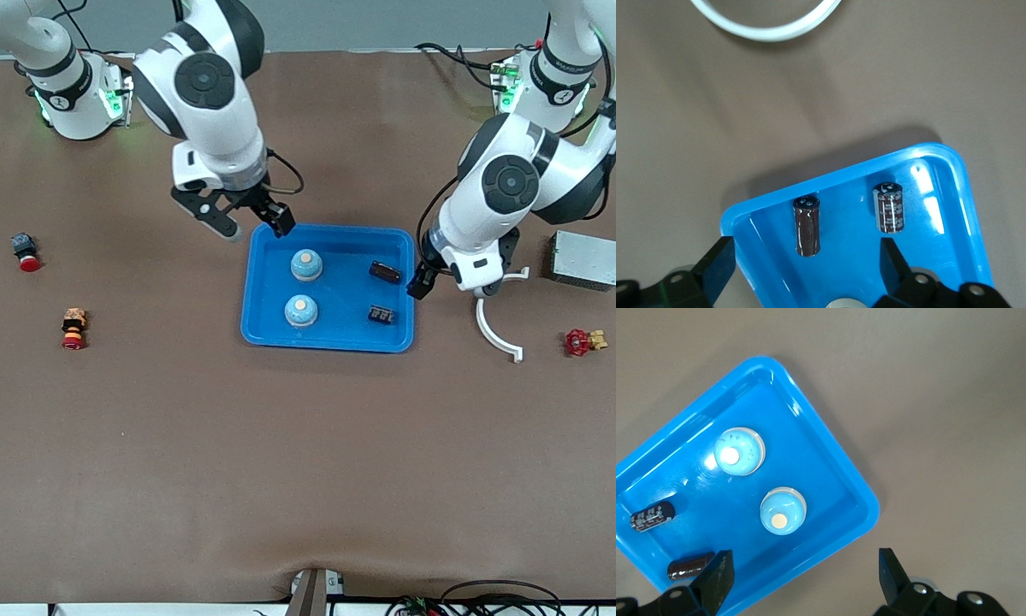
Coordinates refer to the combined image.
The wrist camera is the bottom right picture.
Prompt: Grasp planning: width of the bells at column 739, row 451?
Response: ~6.2 cm

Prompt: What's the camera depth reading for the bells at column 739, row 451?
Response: ~30.2 cm

